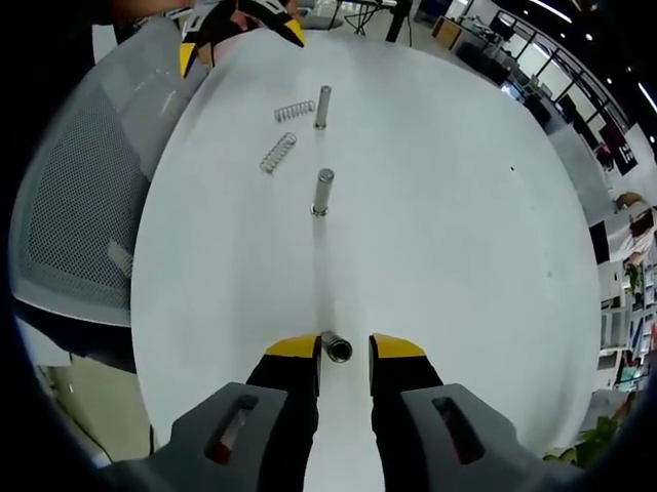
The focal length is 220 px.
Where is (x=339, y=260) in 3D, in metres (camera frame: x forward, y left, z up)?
(0.190, -0.002, -0.016)

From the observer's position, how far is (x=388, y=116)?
272mm

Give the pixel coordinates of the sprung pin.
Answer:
(336, 350)

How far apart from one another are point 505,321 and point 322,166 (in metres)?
0.29

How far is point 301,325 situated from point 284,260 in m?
0.06

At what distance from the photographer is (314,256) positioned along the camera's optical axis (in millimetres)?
188

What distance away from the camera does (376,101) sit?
0.28m

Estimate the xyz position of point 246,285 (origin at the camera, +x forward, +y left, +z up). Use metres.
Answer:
(0.169, 0.076, -0.036)

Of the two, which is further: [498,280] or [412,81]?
[412,81]

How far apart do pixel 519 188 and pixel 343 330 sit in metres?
0.40

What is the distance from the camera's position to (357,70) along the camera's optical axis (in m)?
0.31

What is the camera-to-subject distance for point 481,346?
0.607ft

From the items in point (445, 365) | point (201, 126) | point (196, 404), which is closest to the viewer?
point (196, 404)

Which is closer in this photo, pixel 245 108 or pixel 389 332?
pixel 389 332

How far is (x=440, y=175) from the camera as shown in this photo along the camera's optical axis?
250 millimetres

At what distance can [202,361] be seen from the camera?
0.457ft

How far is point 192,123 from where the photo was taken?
21.5 cm

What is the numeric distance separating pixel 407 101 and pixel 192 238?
366 millimetres
